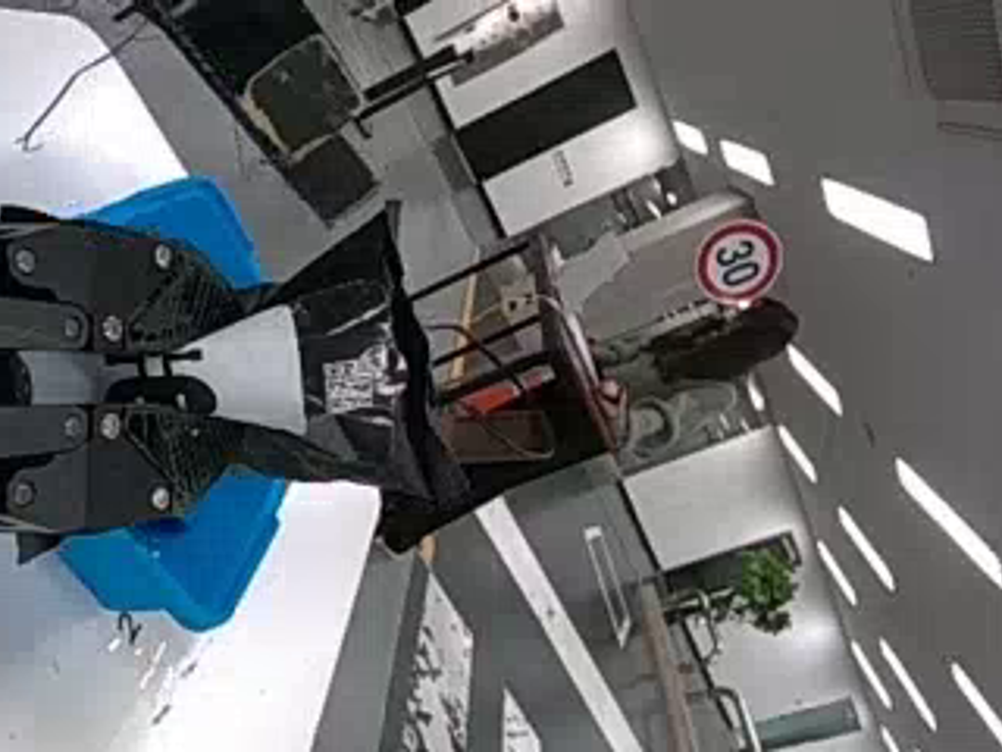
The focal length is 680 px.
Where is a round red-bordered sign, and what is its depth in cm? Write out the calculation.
Pixel: (740, 255)
Edge pixels: (696, 261), (781, 261)
Size in the image = 781 - 696 = 85 px
Actual size ~ 40.4 cm
Distance = focal length * actual size / size in the image = 680 * 40.4 / 85 = 323.2 cm
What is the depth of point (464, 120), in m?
7.002
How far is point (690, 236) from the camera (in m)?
5.603
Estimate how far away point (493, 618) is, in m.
3.215
